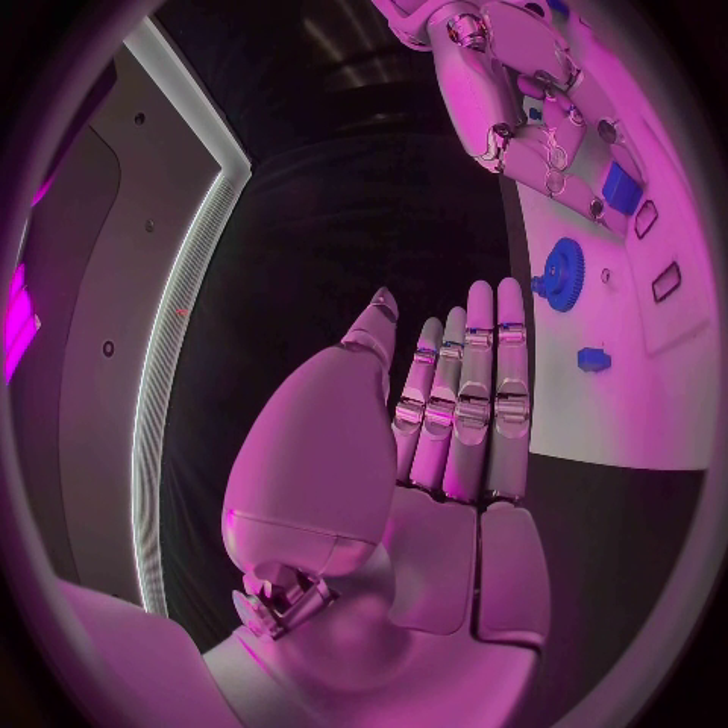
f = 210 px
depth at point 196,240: 948mm.
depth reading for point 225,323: 907mm.
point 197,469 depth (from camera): 790mm.
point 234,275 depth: 965mm.
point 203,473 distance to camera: 776mm.
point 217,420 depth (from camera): 808mm.
